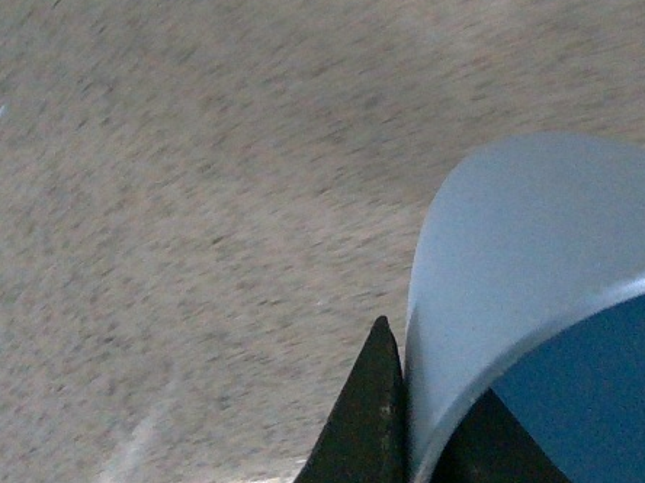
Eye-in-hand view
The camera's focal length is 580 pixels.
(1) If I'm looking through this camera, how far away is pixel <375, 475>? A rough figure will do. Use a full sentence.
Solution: Seen from the camera, pixel <375, 475> lies at a depth of 7 centimeters.
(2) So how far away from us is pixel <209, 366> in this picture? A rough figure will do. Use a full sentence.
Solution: Seen from the camera, pixel <209, 366> lies at a depth of 25 centimeters.
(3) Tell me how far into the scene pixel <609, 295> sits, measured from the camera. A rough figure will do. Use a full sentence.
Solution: From where the picture was taken, pixel <609, 295> is about 6 centimeters away.
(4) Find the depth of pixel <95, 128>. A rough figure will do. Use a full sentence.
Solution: The distance between the camera and pixel <95, 128> comes out to 25 centimeters.
